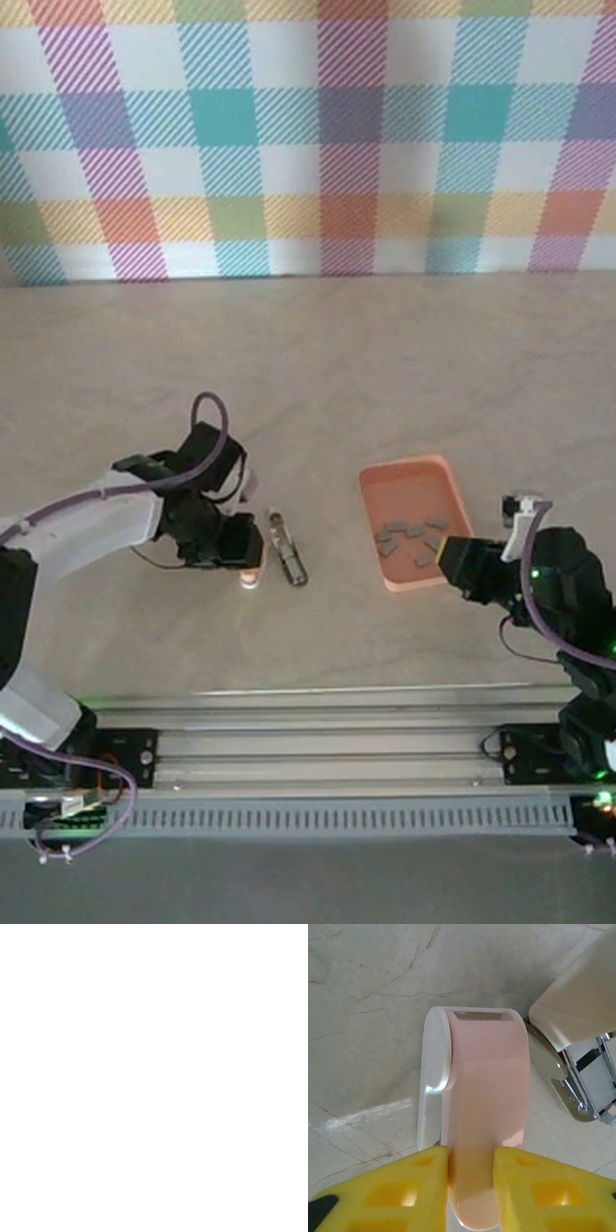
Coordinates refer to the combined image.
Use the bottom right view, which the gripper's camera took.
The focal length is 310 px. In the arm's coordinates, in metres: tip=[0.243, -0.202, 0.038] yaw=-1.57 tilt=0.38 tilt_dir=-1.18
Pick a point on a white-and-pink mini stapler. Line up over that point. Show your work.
White-and-pink mini stapler: pixel (488, 1091)
Spot straight below the gripper: (473, 1161)
Error right in the image ≈ 0.004 m
Error up in the image ≈ 0.023 m
Image right, in the arm's axes = (cos(yaw), sin(yaw)) = (cos(-1.57), sin(-1.57)) = (0.001, -1.000)
Image up, in the arm's axes = (-sin(yaw), cos(yaw)) = (1.000, 0.001)
Move = error right × image right + error up × image up = 0.004 × (0.001, -1.000) + 0.023 × (1.000, 0.001) = (0.023, -0.004) m
New position = tip + move = (0.243, -0.202) + (0.023, -0.004) = (0.266, -0.206) m
Distance to move = √(0.023² + (-0.004)²) = 0.023 m
Lined up before moving (within 0.02 m)? 0.023 ≥ 0.02, so no
